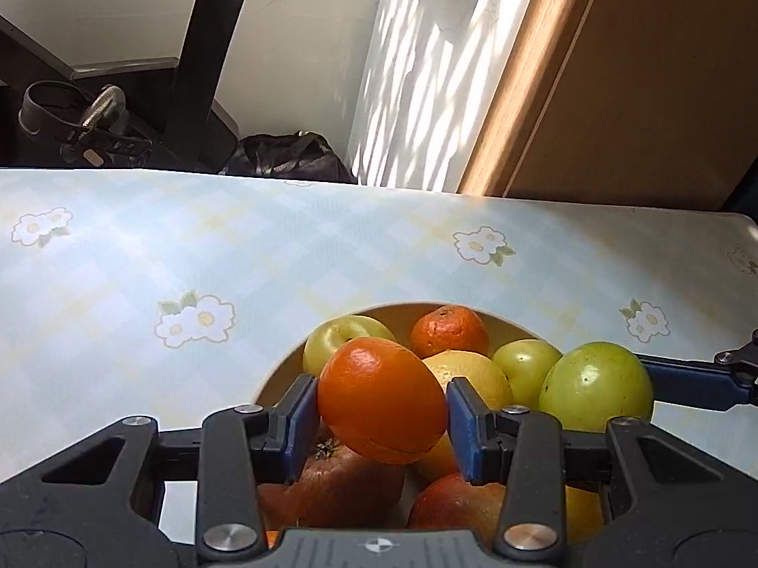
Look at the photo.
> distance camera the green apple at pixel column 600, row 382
Roughly 16.5 centimetres.
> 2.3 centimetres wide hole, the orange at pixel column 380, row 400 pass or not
No.
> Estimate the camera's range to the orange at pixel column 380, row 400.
It's about 13.8 centimetres away.
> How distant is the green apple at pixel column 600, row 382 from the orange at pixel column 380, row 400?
Estimated: 8.2 centimetres.
